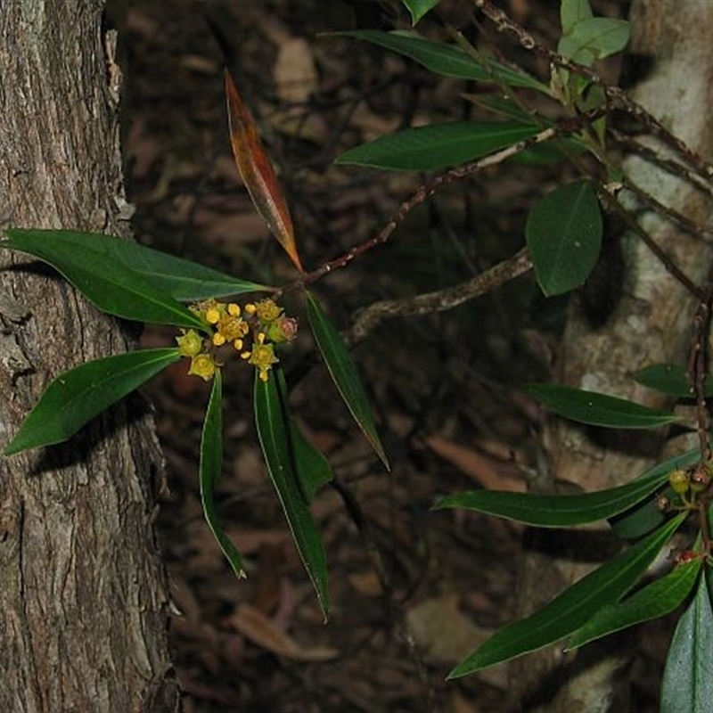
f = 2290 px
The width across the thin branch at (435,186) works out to 3 mm.
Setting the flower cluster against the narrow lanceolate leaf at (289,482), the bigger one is the narrow lanceolate leaf.
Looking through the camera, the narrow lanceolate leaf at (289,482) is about 770 mm away.
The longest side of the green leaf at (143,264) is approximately 91 mm.
